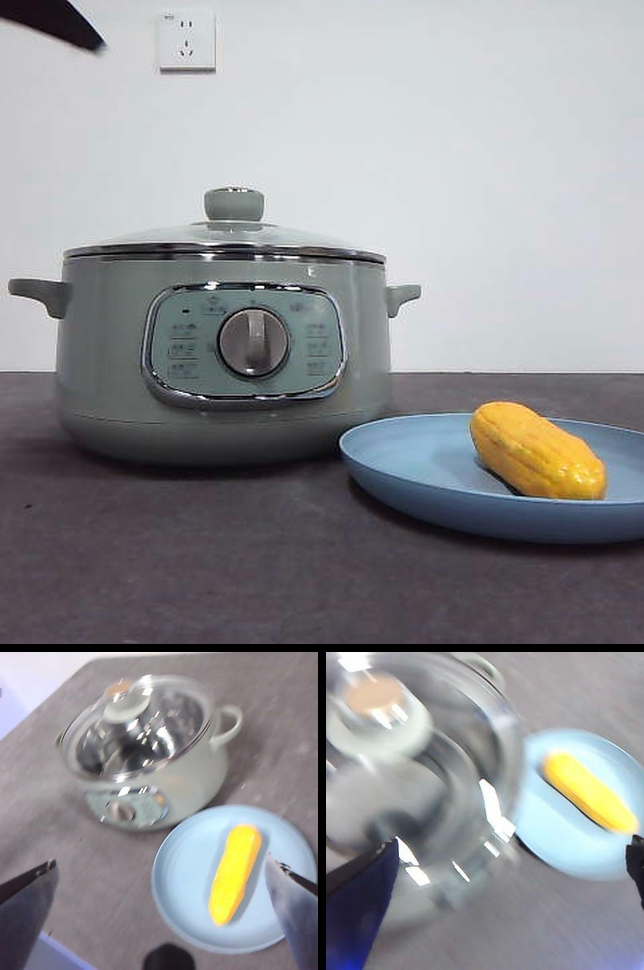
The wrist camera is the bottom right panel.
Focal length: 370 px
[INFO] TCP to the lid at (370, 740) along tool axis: 143 millimeters.
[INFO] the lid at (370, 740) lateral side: Left.
